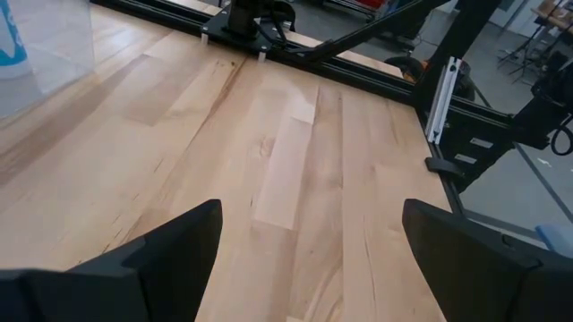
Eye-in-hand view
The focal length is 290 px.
The extra depth of the spot at pixel (451, 36) over the spot at pixel (390, 209) is 12.8 centimetres.
The spot at pixel (130, 107) and the spot at pixel (446, 286) differ in depth, and the closer of them is the spot at pixel (446, 286).
Measured point to point, the spot at pixel (130, 107) and the spot at pixel (390, 209) are 33.5 centimetres apart.
The camera sees the spot at pixel (96, 109) at a depth of 33.0 centimetres.
Along the camera's viewing axis, the spot at pixel (99, 137) is 30.2 centimetres out.
The estimated depth of the spot at pixel (227, 157) from the camera is 33.1 centimetres.
